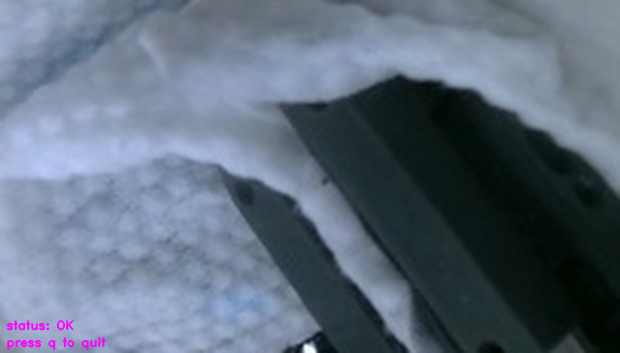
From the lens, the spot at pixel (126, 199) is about 0.075 metres away.
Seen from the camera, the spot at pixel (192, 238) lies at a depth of 0.079 metres.
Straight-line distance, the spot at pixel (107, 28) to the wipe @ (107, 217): 0.022 metres.
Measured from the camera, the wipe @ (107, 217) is 0.075 metres away.
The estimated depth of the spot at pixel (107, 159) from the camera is 0.061 metres.
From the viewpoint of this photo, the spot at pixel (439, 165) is 0.058 metres away.
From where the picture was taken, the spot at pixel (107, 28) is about 0.065 metres away.
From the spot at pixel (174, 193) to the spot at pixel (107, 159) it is 0.016 metres.
